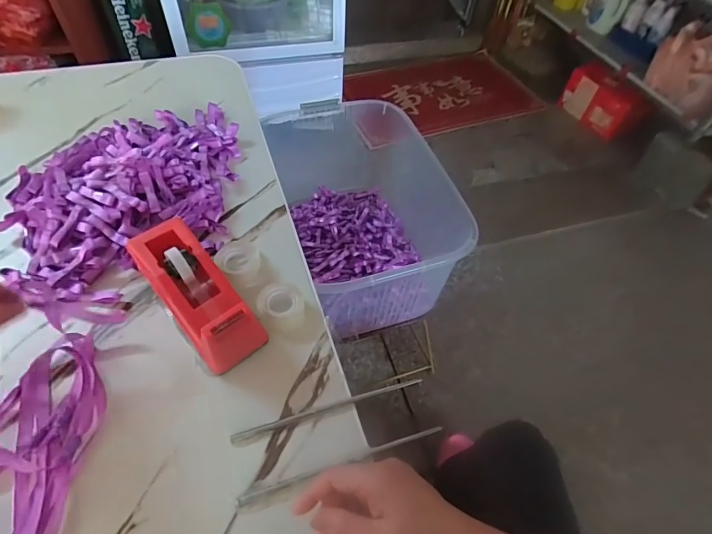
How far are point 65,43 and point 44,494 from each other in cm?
151.6

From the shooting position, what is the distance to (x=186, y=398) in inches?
14.98

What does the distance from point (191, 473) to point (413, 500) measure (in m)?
0.19

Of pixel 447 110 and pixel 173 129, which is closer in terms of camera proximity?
pixel 173 129

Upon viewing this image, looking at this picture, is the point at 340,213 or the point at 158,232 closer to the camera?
the point at 158,232

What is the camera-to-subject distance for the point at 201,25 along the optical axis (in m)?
1.39

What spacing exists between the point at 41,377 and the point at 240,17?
1574 mm

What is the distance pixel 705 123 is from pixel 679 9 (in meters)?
0.65

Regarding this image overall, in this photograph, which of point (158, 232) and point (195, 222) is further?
point (195, 222)

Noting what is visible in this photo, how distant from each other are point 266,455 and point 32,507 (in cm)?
17.9

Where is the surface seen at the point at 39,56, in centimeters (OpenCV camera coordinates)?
(-101.3, -67.4, 131.5)

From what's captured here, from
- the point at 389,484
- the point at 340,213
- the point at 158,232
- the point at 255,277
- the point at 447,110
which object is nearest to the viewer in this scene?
the point at 389,484

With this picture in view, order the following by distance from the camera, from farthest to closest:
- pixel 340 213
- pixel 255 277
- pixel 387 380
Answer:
pixel 387 380, pixel 340 213, pixel 255 277

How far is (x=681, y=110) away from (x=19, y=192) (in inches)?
81.34

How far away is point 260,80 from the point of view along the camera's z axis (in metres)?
1.71

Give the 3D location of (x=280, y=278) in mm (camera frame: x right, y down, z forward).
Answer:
(-85, 13, 464)

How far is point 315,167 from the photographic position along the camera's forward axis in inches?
71.81

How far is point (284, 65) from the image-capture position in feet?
5.47

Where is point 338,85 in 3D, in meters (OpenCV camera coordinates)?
(-0.070, -0.753, 1.699)

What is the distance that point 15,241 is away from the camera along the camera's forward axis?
0.47 meters

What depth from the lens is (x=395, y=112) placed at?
93.0cm

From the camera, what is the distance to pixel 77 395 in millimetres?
372

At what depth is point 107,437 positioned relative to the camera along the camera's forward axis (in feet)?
1.17
